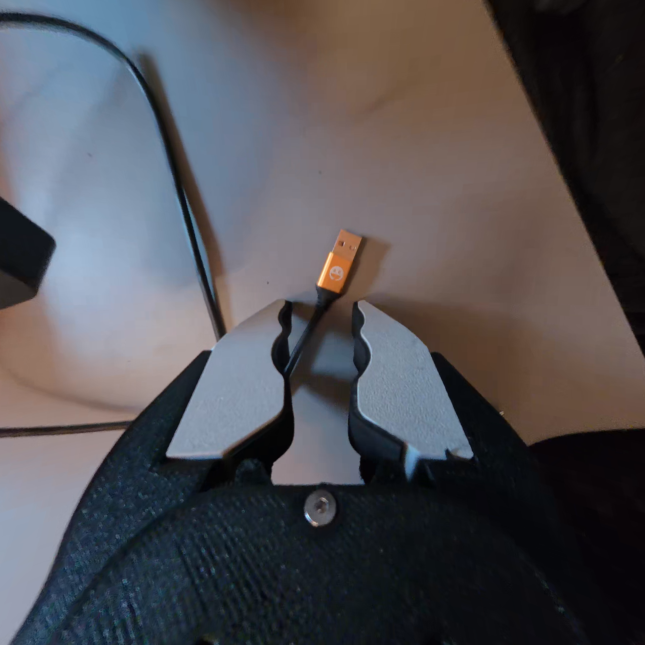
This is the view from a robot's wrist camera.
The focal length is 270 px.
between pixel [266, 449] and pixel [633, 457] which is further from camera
pixel [633, 457]
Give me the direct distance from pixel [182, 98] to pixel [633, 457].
~30 centimeters
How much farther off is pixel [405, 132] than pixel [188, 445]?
~7 centimeters
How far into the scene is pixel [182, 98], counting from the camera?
~13 centimeters
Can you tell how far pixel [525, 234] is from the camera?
~15 centimeters
